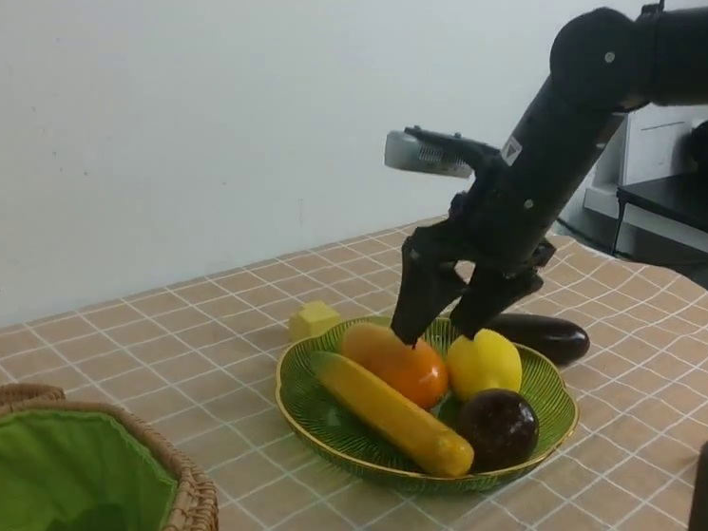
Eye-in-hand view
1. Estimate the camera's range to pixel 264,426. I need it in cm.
It's roughly 71.1 cm from the lens.
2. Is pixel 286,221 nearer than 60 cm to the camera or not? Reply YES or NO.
NO
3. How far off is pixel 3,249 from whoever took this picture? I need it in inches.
31.6 in from the camera.
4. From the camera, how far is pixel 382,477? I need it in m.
That's 0.617 m.
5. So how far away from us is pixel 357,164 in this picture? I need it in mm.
Roughly 1044 mm.
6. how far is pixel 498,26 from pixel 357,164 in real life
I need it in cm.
roughly 27.4 cm
